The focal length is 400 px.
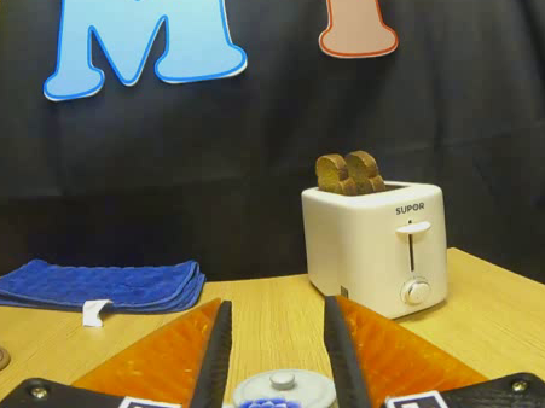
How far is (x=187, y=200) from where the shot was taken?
0.62 meters

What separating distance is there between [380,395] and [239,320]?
409 mm

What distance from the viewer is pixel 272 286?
0.59 m

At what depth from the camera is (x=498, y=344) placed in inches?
11.82

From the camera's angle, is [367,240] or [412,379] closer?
[412,379]

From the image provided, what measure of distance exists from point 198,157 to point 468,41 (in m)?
0.54

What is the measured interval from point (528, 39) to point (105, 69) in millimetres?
734

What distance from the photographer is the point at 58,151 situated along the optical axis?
575mm

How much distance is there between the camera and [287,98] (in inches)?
23.85

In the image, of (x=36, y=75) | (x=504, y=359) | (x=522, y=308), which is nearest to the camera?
(x=504, y=359)

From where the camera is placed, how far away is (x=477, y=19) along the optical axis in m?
0.56

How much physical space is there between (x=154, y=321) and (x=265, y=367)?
7.56 inches

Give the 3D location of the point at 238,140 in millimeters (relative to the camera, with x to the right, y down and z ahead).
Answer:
(-54, -115, 609)

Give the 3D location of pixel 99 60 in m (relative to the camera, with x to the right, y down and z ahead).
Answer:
(-0.296, -0.265, 0.563)

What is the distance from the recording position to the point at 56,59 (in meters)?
0.55

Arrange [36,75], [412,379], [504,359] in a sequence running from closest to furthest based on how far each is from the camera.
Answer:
[412,379] < [504,359] < [36,75]

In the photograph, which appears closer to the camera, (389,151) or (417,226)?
(417,226)

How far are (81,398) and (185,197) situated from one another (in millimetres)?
557

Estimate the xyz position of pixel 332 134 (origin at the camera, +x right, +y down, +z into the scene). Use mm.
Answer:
(101, -129, 626)

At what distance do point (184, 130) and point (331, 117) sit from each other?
245 mm

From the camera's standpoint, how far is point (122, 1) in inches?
21.82

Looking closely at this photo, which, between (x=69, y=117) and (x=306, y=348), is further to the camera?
(x=69, y=117)

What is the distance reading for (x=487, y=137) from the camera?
58.5 cm
